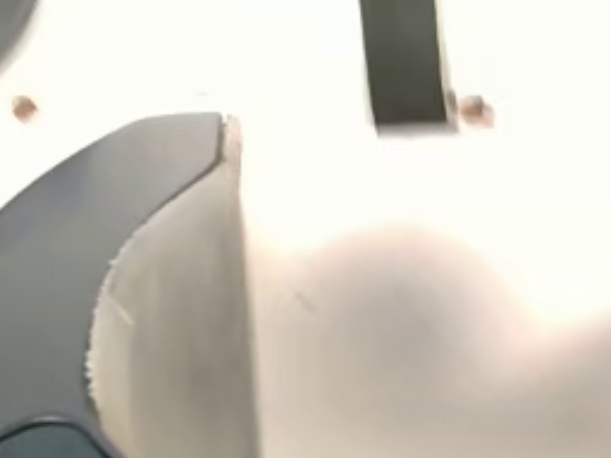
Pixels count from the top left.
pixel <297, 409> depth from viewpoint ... 29.1 centimetres
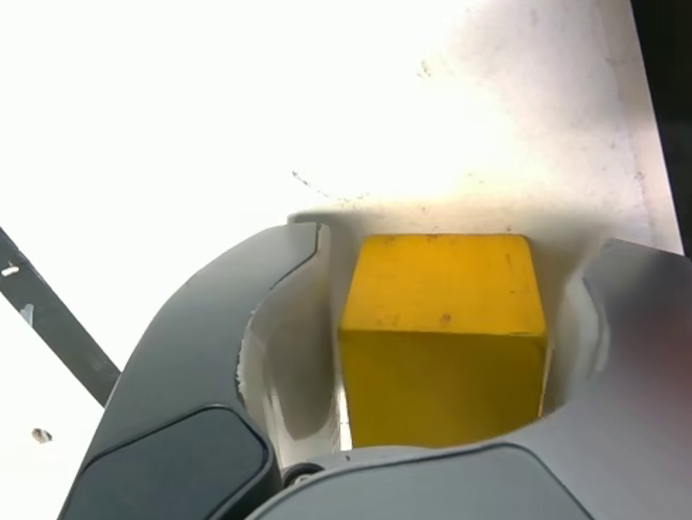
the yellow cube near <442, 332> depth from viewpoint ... 10.6 centimetres
